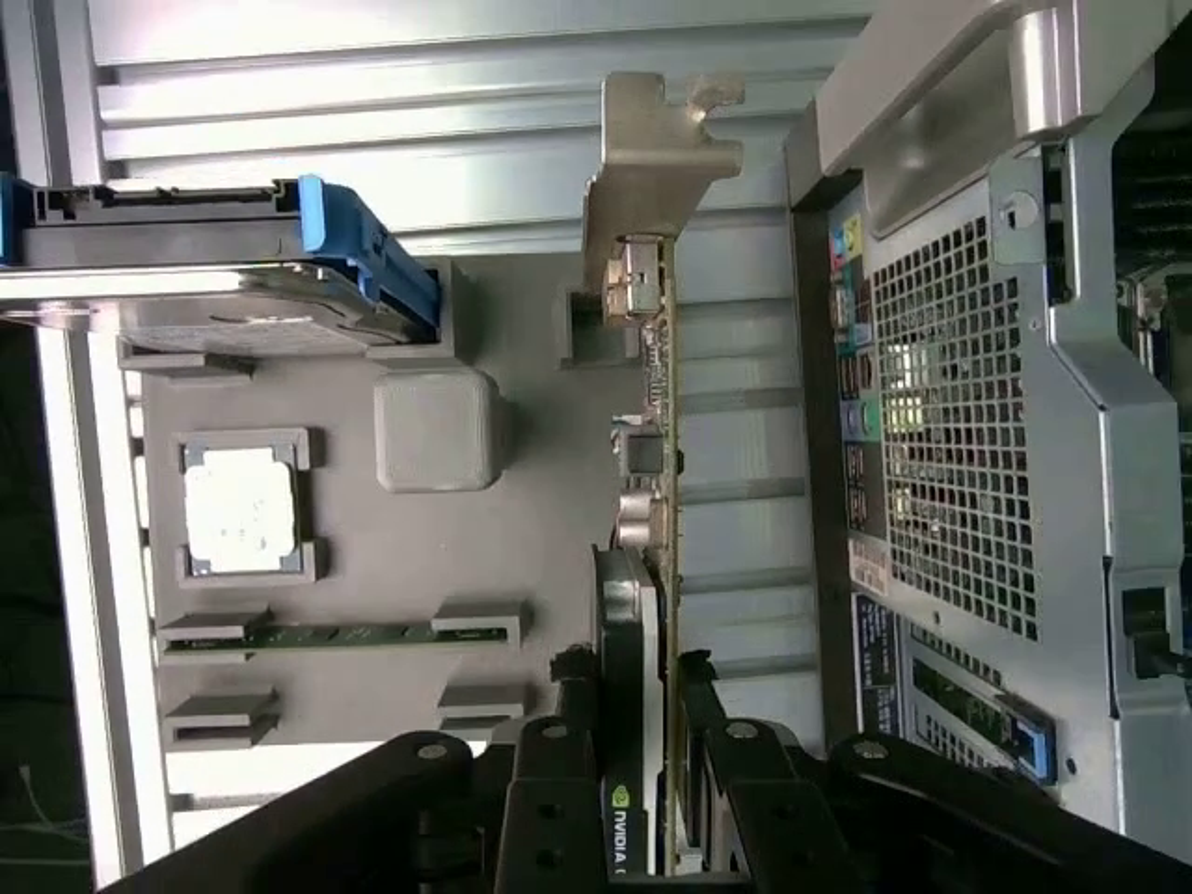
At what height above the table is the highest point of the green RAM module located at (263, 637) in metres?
0.025
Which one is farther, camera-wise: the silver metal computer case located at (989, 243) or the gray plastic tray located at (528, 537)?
gray plastic tray
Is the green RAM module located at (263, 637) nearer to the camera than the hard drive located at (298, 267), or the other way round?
hard drive
